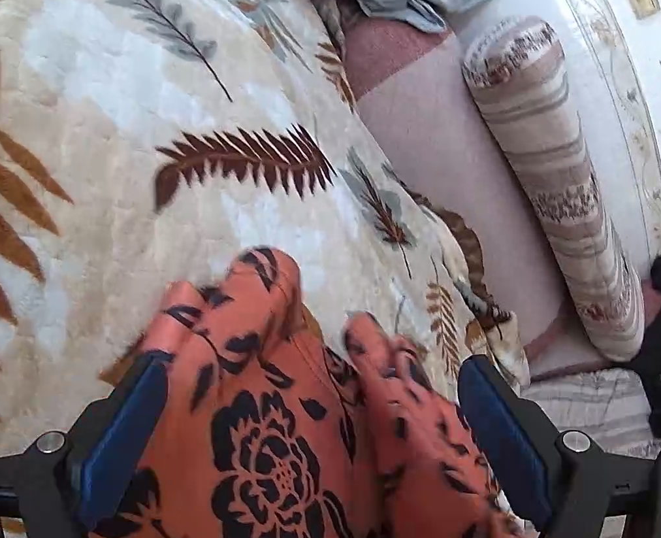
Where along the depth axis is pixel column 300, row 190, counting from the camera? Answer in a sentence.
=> Pixel column 300, row 190 sits about 0.300 meters away.
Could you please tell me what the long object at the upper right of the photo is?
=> It is a cylindrical bolster cushion with stripes and patterned bands.
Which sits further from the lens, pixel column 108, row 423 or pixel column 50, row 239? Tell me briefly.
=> Looks like pixel column 50, row 239.
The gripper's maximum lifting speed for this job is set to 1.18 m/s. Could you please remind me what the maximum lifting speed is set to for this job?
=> The maximum lifting speed is set to 1.18 m/s.
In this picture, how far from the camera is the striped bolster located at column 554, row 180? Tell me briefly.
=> Looks like 0.536 meters.
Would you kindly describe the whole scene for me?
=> A cream cover with brown, rust and grey leaf prints fills much of the view, with a bunched orange cloth with black floral prints lying on it in front of the gripper. To the right there is a pinkish padded surface with a long, round cushion on it. The gripper's two dark jaws with blue pads show at the lower left and lower right.
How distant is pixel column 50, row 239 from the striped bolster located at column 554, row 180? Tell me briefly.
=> Straight line: 0.623 meters.
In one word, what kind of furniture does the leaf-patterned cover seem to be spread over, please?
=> Bed
